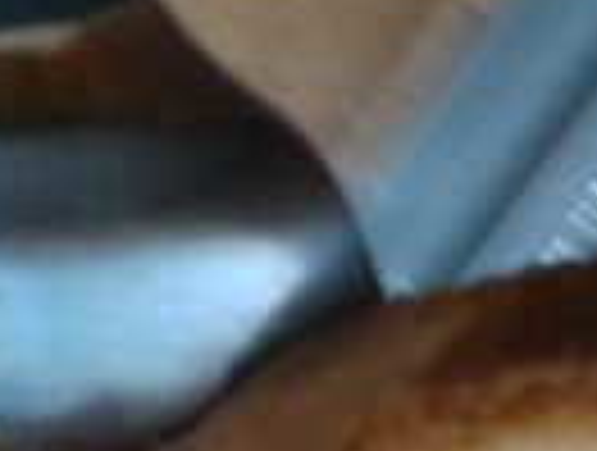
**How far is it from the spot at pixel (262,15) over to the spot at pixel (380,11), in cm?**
About 3.1 centimeters

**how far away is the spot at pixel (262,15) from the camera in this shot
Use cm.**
About 35.7 centimeters

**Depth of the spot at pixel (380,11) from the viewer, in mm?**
About 361 millimeters

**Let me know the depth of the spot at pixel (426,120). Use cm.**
About 30.9 centimeters

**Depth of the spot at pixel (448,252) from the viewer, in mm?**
About 311 millimeters

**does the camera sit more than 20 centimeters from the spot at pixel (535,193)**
Yep

